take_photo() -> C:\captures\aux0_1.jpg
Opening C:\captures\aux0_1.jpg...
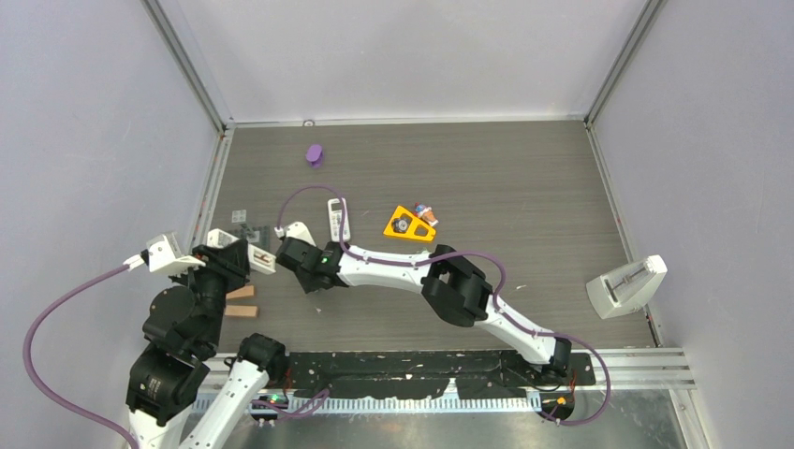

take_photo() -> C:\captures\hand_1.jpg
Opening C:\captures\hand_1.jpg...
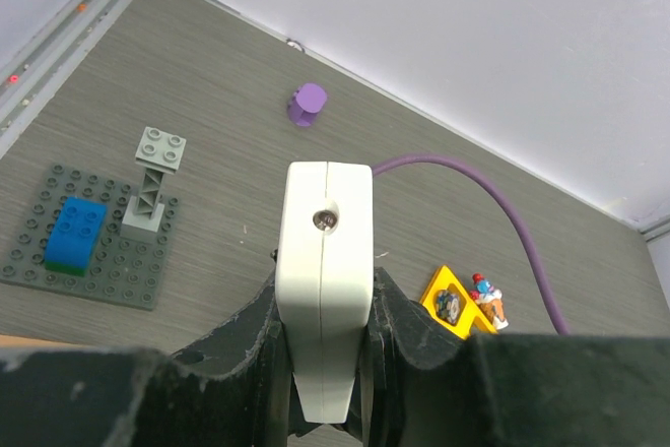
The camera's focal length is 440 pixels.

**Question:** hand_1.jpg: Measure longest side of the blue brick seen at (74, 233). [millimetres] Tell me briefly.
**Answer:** 65 millimetres end to end.

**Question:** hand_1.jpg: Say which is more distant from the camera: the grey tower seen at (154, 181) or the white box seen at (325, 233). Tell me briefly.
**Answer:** The grey tower sits farther back.

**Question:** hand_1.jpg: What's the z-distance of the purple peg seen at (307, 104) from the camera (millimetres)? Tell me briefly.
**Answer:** 620 millimetres.

